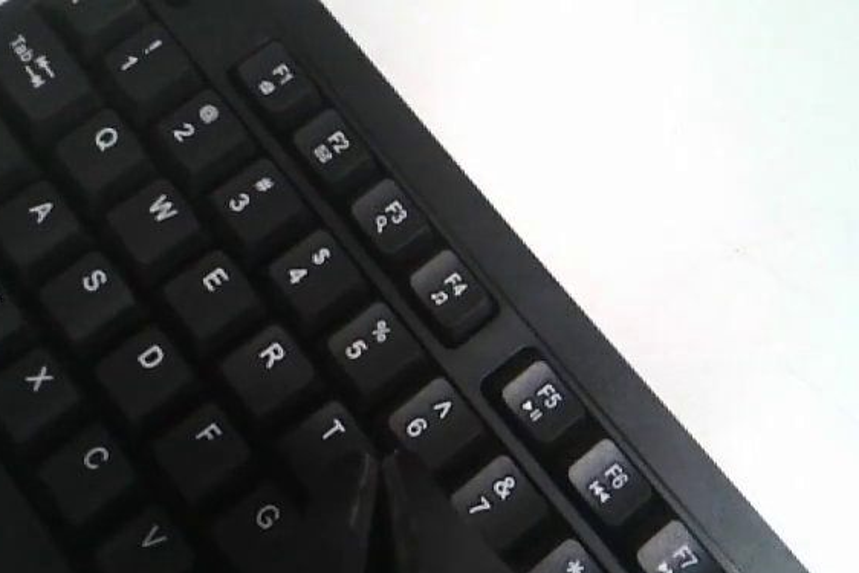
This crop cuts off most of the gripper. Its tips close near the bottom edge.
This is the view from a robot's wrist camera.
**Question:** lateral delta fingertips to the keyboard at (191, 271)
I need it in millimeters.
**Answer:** Left by 36 mm

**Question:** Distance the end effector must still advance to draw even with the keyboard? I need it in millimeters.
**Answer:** 44 mm

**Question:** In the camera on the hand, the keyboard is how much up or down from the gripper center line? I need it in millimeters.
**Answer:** Up by 33 mm

